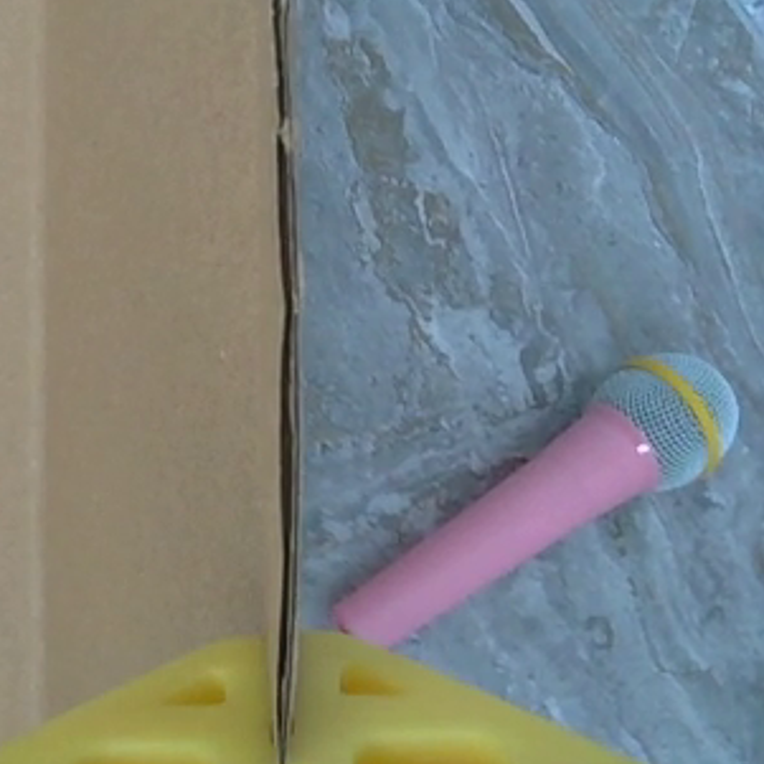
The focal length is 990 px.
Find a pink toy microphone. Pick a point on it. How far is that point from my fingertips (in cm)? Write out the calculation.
Where the fingertips would meet: pixel (281, 686), depth ≈ 9.3 cm
Pink toy microphone: pixel (658, 425), depth ≈ 36.5 cm
Forward = object depth − fingertip depth = 36.5 − 9.3 = 27.2 cm
Right of the fingertips ≈ 14.3 cm
Down from the fingertips ≈ 0.7 cm
Total distance = √(forward² + right² + down²) = √(27.2² + 14.3² + 0.7²) = 30.7 cm
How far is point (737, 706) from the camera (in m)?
0.405
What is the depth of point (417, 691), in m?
0.078
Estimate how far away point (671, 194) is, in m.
0.447
